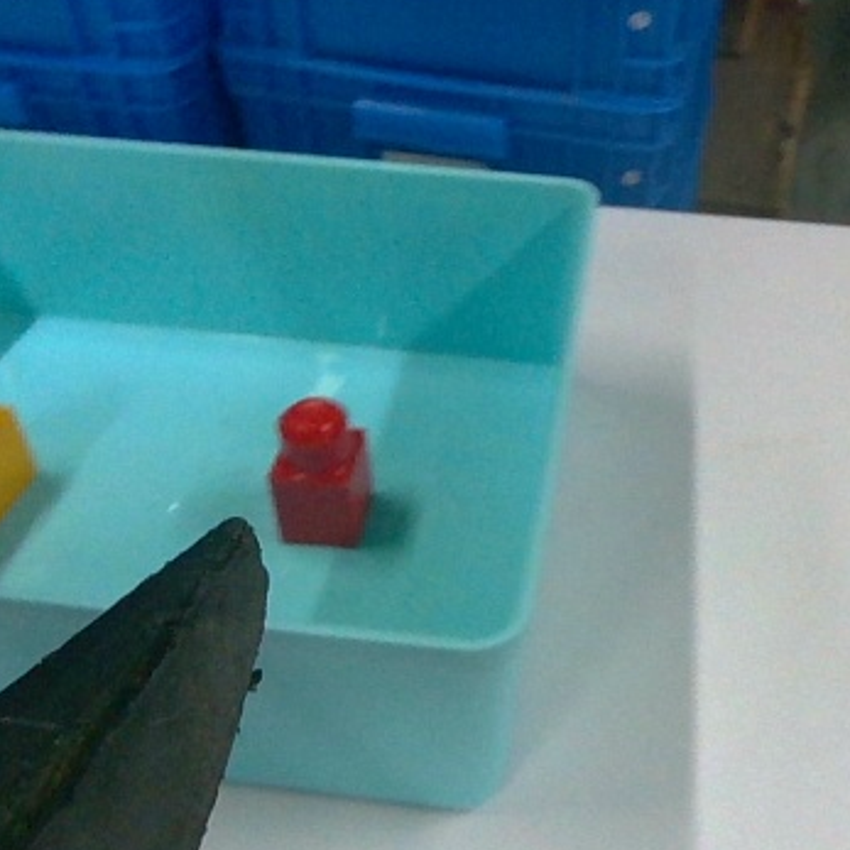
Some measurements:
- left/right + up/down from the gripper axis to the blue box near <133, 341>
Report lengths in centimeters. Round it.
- Shift 23 cm left and 17 cm down.
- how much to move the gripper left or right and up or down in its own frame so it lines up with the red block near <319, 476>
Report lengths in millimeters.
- You'd move 107 mm left and 159 mm down.
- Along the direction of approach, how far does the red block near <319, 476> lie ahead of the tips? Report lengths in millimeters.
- Estimated 216 mm.
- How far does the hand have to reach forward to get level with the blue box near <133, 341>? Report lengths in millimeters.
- Estimated 340 mm.
